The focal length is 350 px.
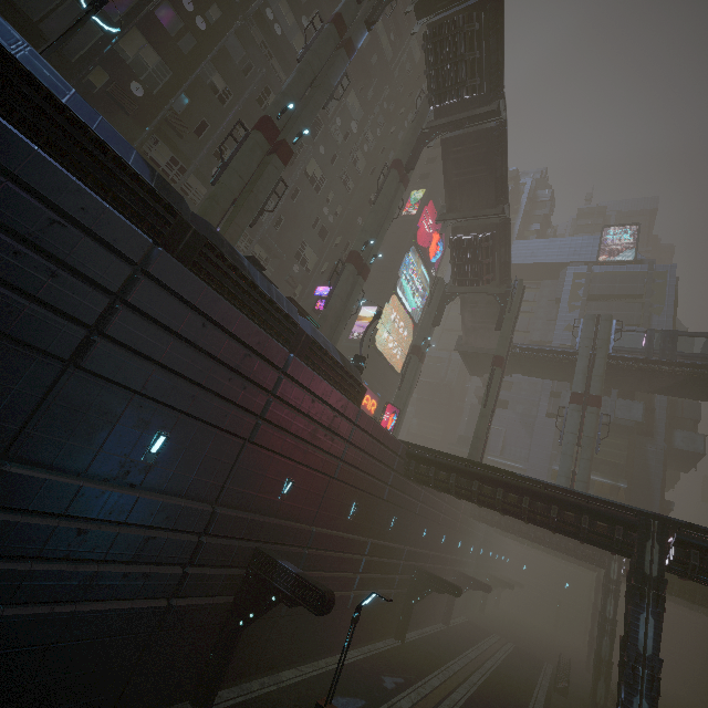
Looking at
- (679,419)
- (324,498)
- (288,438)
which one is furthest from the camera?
(679,419)

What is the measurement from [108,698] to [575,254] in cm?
6571

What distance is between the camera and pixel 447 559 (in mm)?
33531

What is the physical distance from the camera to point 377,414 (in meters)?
40.3

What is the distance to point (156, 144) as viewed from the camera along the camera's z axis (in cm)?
2023

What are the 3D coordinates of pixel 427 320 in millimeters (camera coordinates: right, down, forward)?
(7124, -3267, 34281)

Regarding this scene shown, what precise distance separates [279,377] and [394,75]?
37.8 m

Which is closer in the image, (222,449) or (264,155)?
(222,449)

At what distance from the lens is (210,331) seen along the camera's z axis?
10.9 m

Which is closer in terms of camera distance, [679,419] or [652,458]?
[652,458]

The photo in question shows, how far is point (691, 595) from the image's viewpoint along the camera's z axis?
2803 centimetres

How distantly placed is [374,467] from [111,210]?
1683 centimetres

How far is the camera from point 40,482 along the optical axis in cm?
794

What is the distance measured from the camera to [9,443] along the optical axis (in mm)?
7762

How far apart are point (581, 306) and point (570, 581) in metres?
47.6

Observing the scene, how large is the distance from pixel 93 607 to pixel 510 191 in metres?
89.5

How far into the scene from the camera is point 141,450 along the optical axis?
984 centimetres

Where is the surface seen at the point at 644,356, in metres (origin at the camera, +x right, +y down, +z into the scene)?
(25.25, 0.24, 30.78)

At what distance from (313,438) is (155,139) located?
752 inches

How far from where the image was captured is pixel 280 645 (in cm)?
1561

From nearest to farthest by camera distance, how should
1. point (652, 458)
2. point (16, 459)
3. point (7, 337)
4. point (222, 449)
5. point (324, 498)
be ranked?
point (7, 337) < point (16, 459) < point (222, 449) < point (324, 498) < point (652, 458)

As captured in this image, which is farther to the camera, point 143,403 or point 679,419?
point 679,419

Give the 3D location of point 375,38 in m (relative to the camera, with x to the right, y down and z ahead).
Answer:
(2.05, -30.00, 33.62)
